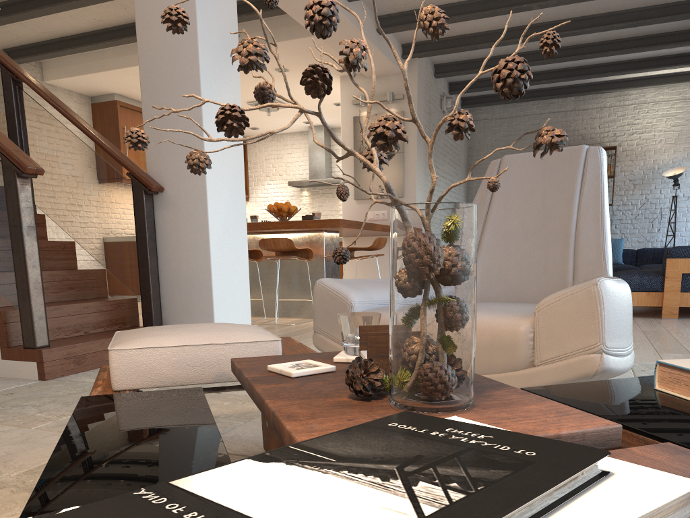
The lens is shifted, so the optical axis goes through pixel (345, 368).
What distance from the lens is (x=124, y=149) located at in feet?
26.8

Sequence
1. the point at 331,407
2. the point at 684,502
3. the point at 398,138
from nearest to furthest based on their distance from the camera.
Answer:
the point at 684,502
the point at 398,138
the point at 331,407

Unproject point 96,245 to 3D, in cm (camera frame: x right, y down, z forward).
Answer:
(-165, -82, 390)

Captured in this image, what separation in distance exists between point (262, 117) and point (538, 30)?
458cm

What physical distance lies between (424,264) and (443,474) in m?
0.43

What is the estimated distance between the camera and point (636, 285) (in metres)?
5.32

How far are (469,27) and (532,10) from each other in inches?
28.1

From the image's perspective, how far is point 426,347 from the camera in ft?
2.53

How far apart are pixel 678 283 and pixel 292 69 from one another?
4.94 m

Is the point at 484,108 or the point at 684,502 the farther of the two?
the point at 484,108

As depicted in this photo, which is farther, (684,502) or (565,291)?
(565,291)

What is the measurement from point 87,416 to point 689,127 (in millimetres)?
10316

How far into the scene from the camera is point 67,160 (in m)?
3.87

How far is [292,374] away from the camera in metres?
1.04

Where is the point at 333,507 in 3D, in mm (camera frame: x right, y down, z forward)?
(-7, 78, 329)

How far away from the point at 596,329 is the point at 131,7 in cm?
616

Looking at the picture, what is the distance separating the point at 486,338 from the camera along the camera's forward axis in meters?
1.65

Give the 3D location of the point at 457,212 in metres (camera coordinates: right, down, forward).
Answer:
(0.14, -0.20, 0.74)

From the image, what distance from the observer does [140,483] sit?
2.48ft

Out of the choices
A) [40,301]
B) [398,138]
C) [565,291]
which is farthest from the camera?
[40,301]

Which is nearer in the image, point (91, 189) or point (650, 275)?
point (91, 189)

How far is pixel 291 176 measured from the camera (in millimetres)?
10764

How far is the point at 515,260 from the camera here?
2.28m
